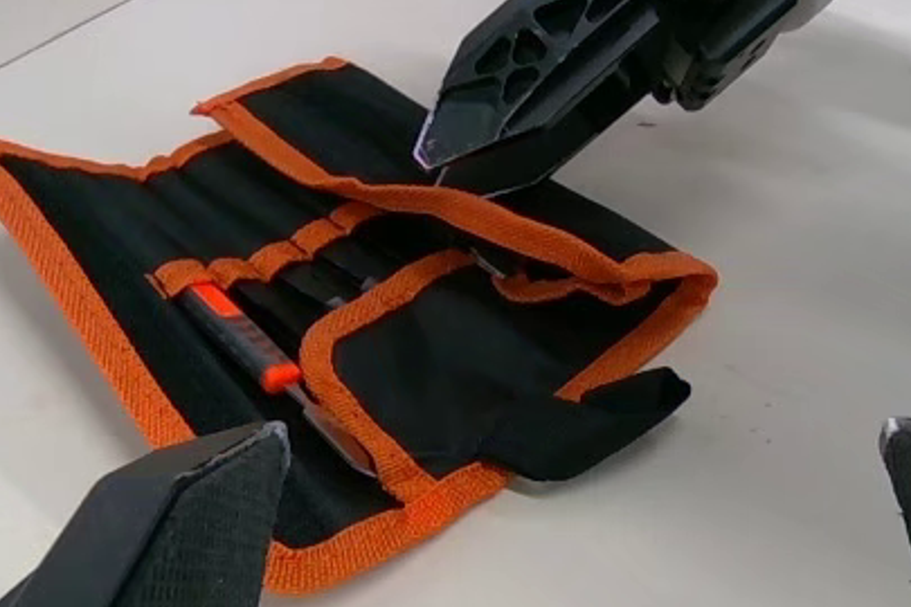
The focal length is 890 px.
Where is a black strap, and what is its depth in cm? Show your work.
Position in the image: (549, 437)
Endpoints: (479, 454), (674, 410)
Size in pixels = √((674 − 479)² + (454 − 410)²) = 200 px
True size ≈ 4.9 cm
Distance from the camera = focal length × true size ÷ size in pixels = 890 × 4.9 ÷ 200 = 21.8 cm
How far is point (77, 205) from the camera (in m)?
0.24
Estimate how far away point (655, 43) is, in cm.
22.0
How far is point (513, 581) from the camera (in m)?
0.18
